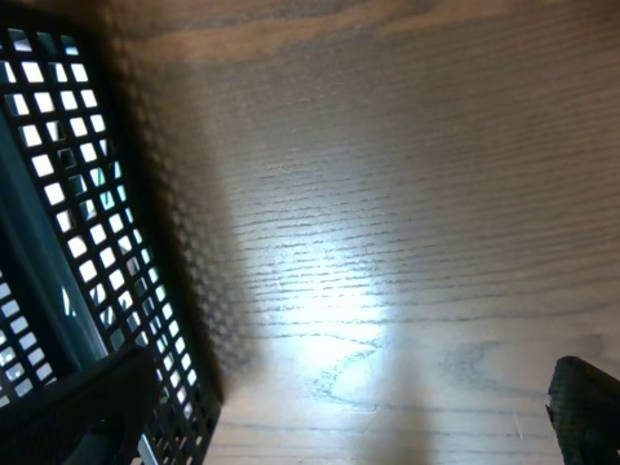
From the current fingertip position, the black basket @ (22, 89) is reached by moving 5.2 inches to the left, 2.1 inches up and 4.1 inches forward.
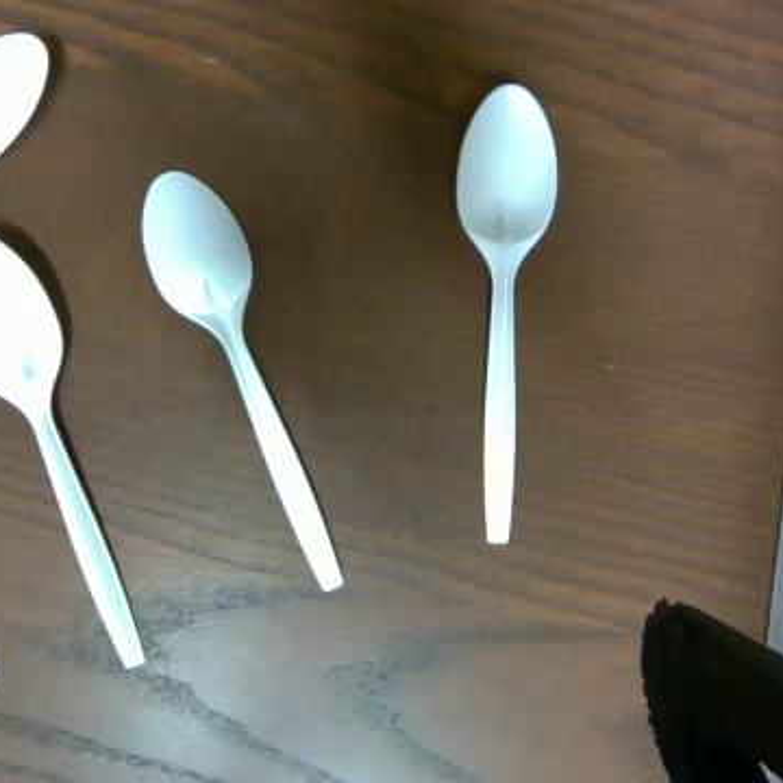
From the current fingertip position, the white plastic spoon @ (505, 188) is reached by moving 2.9 inches to the right, 1.0 inches up and 7.8 inches forward.
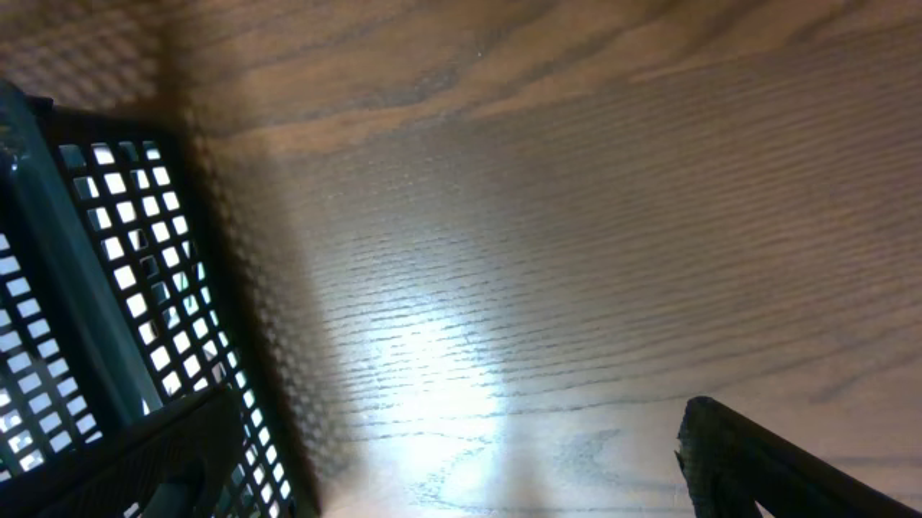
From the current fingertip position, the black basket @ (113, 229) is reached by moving 5.4 inches to the left, 0.2 inches up and 3.9 inches forward.
